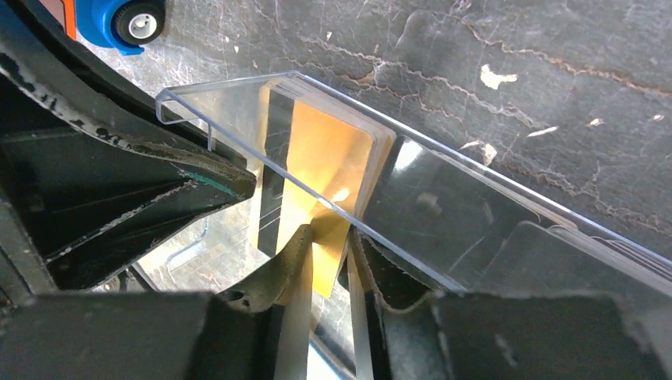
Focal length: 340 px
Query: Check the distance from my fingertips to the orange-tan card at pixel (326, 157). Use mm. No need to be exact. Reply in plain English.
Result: Distance is 42 millimetres.
